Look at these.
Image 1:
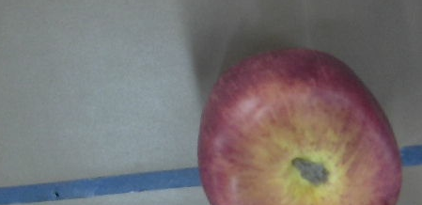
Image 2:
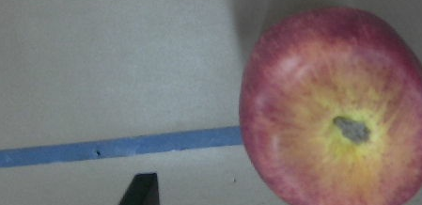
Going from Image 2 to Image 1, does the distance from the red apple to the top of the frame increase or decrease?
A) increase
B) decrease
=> A)
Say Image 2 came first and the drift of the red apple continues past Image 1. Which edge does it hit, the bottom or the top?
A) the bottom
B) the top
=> A)
